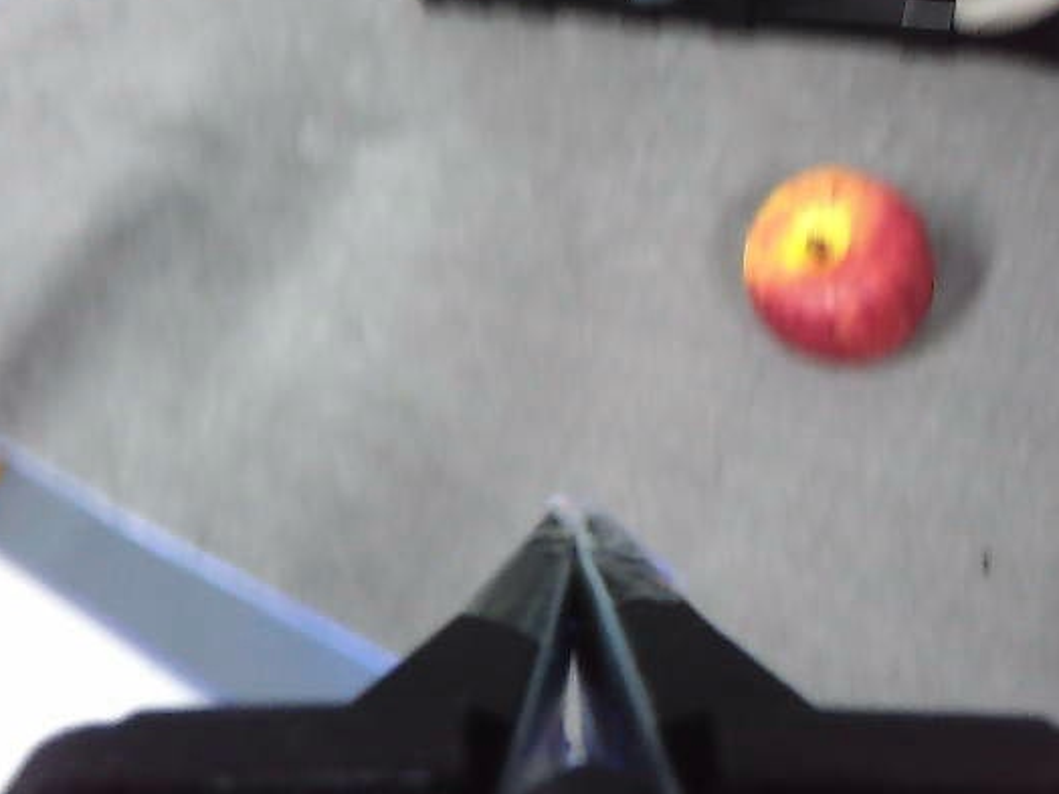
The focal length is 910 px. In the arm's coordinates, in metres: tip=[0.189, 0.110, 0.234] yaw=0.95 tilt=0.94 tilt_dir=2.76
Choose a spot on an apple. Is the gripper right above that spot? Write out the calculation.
Apple: at (835, 247)
Spot straight below the gripper: (768, 746)
Offset right in the image ≈ 0.049 m
Offset up in the image ≈ 0.158 m
Image right, in the arm's axes = (cos(yaw), sin(yaw)) = (cos(0.95), sin(0.95)) = (0.582, 0.813)
Image up, in the arm's axes = (-sin(yaw), cos(yaw)) = (-0.813, 0.582)
Move = offset right × image right + offset up × image up = 0.049 × (0.582, 0.813) + 0.158 × (-0.813, 0.582) = (-0.100, 0.132) m
Target = tip + move = (0.189, 0.110) + (-0.100, 0.132) = (0.089, 0.242) m
Distance to move = √((-0.100)² + 0.132²) = 0.166 m
Lined up (within 0.02 m)? 0.166 ≥ 0.02, so no
